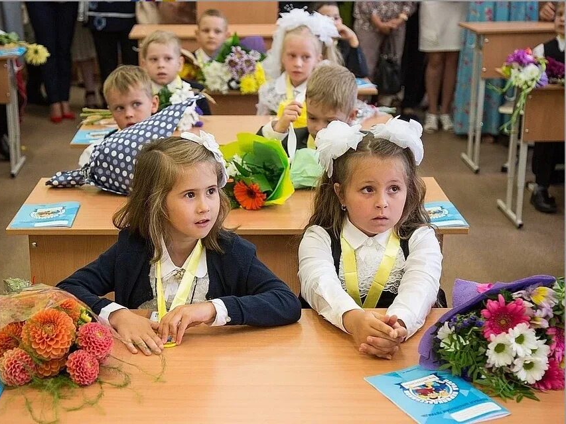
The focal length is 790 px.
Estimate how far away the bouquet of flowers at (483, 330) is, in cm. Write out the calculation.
Opposite edges: (419, 342), (565, 342)
Physical size ≈ 27.4 cm
Size in pixels = 565 - 419 = 146 px
Depth = focal length · physical size / size in pixels = 790 · 27.4 / 146 = 148.3 cm
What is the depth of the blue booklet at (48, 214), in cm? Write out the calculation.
Opposite edges: (14, 216), (77, 214)
Physical size ≈ 20.7 cm
Size in pixels = √((77 - 14)² + (216 - 214)²) = 63 px
Depth = focal length · physical size / size in pixels = 790 · 20.7 / 63 = 259.6 cm
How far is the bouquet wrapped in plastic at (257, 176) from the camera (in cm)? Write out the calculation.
Opposite edges: (249, 132), (249, 210)
Physical size ≈ 26.4 cm
Size in pixels = 210 - 132 = 78 px
Depth = focal length · physical size / size in pixels = 790 · 26.4 / 78 = 267.4 cm
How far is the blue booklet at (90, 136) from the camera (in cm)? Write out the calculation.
Opposite edges: (70, 143), (116, 130)
Physical size ≈ 21.9 cm
Size in pixels = √((116 - 70)² + (143 - 130)²) = 48 px
Depth = focal length · physical size / size in pixels = 790 · 21.9 / 48 = 360.4 cm
